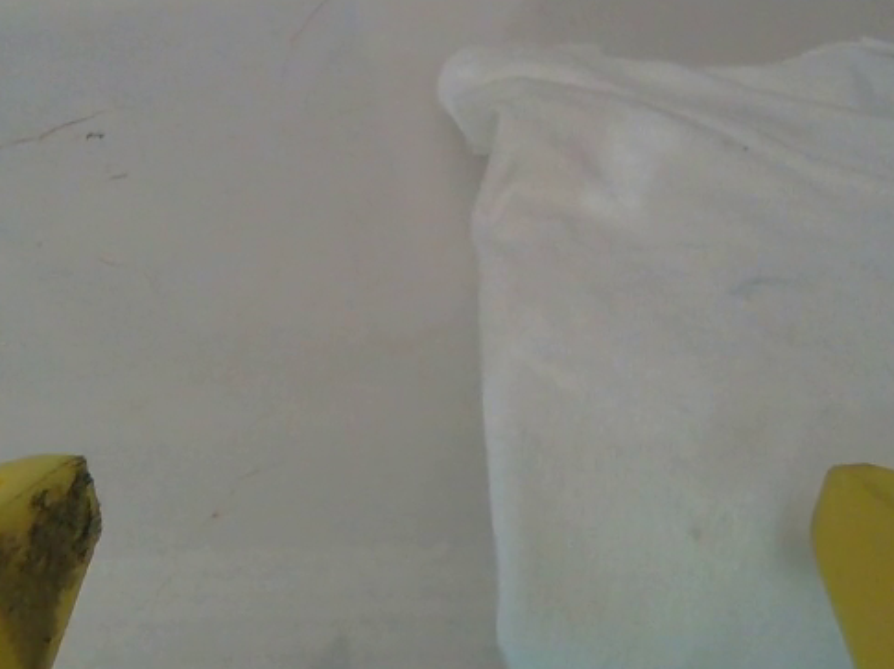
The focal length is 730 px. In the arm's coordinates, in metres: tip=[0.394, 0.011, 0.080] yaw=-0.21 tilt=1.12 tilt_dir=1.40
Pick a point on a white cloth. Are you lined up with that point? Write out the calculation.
White cloth: pixel (762, 275)
Spot straight below the gripper: (481, 599)
Offset right in the picture ≈ 0.072 m
Offset up in the picture ≈ 0.074 m
Picture right, in the arm's axes = (cos(yaw), sin(yaw)) = (cos(-0.21), sin(-0.21)) = (0.978, -0.208)
Picture up, in the arm's axes = (-sin(yaw), cos(yaw)) = (0.208, 0.978)
Move = offset right · picture right + offset up · picture up = 0.072 · (0.978, -0.208) + 0.074 · (0.208, 0.978) = (0.086, 0.057) m
Goal = tip + move = (0.394, 0.011) + (0.086, 0.057) = (0.480, 0.068) m
Distance to move = √(0.086² + 0.057²) = 0.103 m
Lined up (within 0.02 m)? 0.103 ≥ 0.02, so no
